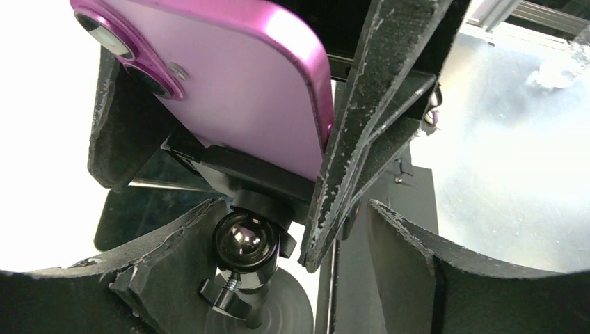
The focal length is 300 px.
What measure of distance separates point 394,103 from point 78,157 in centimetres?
36.4

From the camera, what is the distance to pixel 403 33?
7.0cm

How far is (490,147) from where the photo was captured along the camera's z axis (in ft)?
1.505

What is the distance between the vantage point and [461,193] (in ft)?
1.338

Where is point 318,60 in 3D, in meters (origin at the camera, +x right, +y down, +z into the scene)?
(0.004, -0.023, 0.064)

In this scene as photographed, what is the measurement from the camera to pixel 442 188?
0.406 metres

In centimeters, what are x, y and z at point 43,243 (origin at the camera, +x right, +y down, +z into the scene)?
(-24.7, 7.1, 28.8)

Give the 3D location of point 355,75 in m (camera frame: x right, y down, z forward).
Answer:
(0.014, -0.023, 0.074)

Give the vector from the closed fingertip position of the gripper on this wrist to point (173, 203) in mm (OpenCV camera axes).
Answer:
(-134, 18, 176)

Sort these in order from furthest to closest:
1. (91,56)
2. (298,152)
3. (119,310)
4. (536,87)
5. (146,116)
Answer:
1. (536,87)
2. (91,56)
3. (146,116)
4. (298,152)
5. (119,310)

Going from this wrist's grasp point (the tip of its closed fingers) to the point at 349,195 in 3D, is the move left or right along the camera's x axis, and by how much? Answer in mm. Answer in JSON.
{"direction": "right", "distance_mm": 18}

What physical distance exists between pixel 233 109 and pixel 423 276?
7.2cm

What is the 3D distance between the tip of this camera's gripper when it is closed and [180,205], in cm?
21.9

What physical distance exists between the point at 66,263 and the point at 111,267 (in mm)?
290

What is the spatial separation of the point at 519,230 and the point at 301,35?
0.461 meters

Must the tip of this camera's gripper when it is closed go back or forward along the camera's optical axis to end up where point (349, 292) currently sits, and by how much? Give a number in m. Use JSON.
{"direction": "forward", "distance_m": 0.173}

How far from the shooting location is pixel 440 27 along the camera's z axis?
94mm

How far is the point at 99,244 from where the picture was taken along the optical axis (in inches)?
11.60

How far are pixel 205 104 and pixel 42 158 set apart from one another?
341mm

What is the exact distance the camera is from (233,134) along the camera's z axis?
106mm

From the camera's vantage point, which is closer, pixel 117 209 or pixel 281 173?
pixel 281 173

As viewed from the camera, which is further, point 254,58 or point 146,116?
point 146,116

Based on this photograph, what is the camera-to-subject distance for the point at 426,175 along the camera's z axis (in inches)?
16.15

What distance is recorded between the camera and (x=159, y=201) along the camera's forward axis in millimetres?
324

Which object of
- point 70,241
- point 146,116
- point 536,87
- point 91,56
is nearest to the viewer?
point 146,116

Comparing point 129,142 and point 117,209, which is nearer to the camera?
point 129,142

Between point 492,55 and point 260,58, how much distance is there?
0.667 metres
